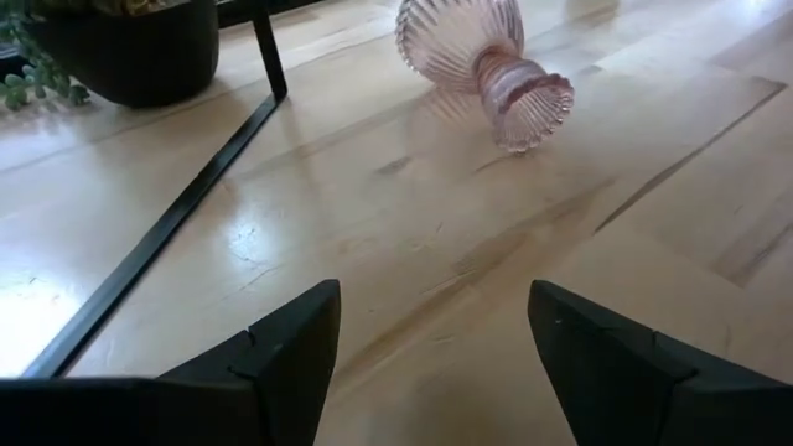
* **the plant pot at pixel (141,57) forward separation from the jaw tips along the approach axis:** 6 in
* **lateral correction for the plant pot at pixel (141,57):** Left
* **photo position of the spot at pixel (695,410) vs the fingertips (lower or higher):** Lower
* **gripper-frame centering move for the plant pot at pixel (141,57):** Left 6 in; up 3 in
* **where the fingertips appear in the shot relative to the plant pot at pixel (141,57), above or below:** Below
